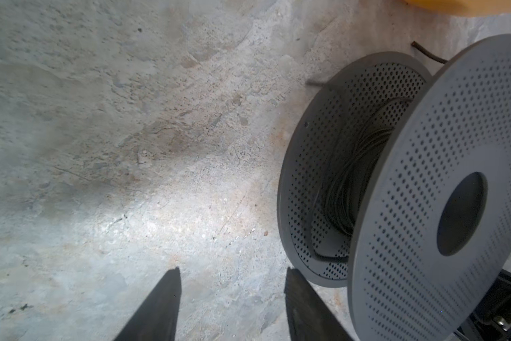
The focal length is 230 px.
Query: Does aligning the hand with the grey spool located at [470, 135] involve moving right? True or false?
Result: True
Query: camera to the grey spool located at [470, 135] distance pls
Report lengths in m. Answer in a sentence.
Result: It's about 0.128 m away.
Query: In the gripper frame, where vertically is the grey spool located at [470, 135] compared with the gripper's line of pointing? Report lengths in m. Answer in a sentence.
Result: That's 0.037 m up, gripper frame.
